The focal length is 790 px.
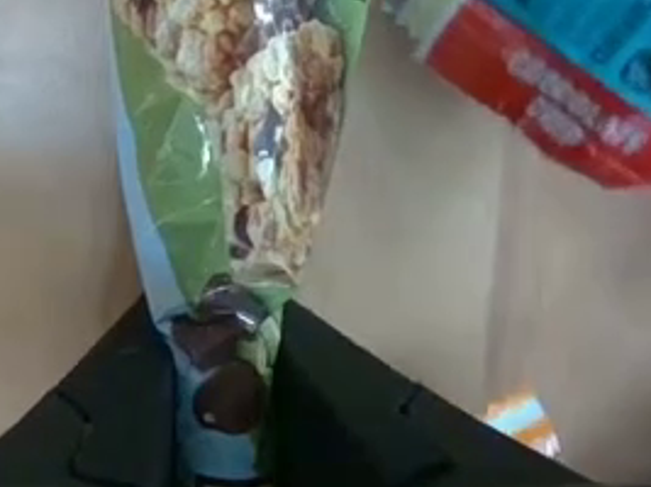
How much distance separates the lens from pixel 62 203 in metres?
0.108

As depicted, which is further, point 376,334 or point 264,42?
point 376,334

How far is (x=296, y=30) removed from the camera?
8.2cm

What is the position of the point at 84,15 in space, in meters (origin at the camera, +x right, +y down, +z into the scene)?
(-0.033, -0.031, 0.103)

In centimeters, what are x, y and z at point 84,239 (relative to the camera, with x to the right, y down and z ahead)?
(-3.5, 0.0, 11.0)

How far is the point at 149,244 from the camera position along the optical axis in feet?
0.271

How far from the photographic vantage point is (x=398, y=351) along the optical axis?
0.122m

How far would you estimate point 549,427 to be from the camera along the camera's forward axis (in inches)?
4.98

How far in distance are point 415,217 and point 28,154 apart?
2.18 inches

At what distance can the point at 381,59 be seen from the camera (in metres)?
0.111

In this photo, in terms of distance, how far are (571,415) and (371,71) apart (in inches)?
2.31

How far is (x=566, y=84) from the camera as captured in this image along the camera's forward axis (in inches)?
3.89

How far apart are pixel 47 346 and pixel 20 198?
2.3cm

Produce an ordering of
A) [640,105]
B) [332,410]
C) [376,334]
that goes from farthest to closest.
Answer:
[376,334], [640,105], [332,410]

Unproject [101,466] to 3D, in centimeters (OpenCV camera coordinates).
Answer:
(-1.7, 1.7, 6.0)

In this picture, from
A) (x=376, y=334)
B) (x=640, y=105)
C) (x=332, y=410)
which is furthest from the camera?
(x=376, y=334)

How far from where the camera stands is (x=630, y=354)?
0.416ft

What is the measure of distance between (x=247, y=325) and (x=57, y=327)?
0.140 ft

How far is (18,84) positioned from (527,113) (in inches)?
2.61

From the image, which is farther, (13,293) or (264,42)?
(13,293)

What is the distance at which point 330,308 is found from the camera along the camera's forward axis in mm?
118

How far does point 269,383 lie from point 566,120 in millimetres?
47
